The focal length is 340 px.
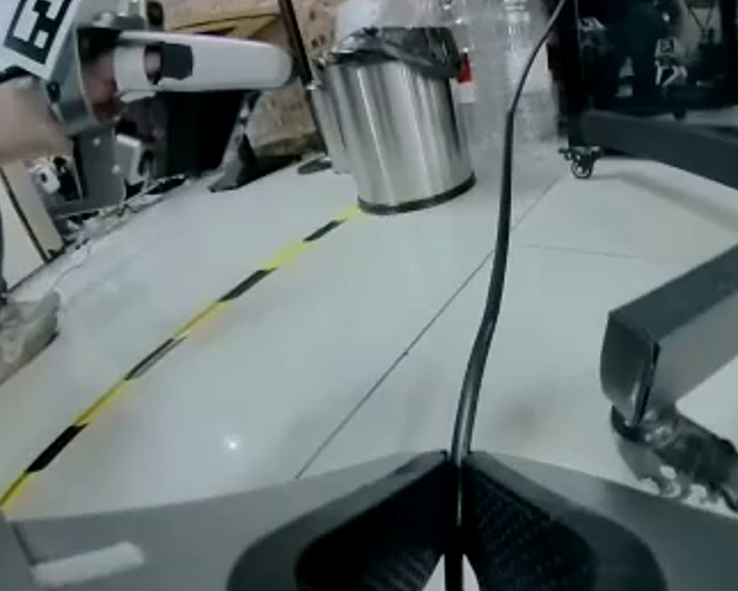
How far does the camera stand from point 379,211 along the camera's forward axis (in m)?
0.624

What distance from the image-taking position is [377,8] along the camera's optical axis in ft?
2.015

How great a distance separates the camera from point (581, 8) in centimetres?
43.1

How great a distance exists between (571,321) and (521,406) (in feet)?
0.320

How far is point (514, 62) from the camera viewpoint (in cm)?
56.1

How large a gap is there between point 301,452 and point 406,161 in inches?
18.19

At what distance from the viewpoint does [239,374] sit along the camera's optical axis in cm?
36.8

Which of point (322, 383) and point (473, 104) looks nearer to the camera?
point (322, 383)

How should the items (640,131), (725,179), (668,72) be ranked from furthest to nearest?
(668,72), (640,131), (725,179)

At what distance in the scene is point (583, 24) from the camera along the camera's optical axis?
0.445 metres

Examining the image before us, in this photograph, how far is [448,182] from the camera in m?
0.574

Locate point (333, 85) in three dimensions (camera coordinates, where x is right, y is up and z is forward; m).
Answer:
(-0.072, 0.341, 0.534)

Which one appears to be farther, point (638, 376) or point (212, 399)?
point (212, 399)

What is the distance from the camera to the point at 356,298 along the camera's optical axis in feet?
1.360

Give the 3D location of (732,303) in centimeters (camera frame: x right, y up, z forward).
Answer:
(14.3, -0.4, 9.1)

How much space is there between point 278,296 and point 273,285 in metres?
0.041

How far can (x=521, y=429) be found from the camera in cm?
20.8

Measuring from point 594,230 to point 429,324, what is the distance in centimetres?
24.3

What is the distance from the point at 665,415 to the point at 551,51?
0.738 metres

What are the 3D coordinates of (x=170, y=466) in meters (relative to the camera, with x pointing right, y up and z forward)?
(-0.183, -0.149, 0.292)

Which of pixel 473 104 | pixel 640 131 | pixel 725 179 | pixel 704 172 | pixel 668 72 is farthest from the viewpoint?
pixel 473 104

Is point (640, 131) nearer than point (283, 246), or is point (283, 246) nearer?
point (640, 131)

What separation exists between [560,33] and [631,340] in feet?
2.228
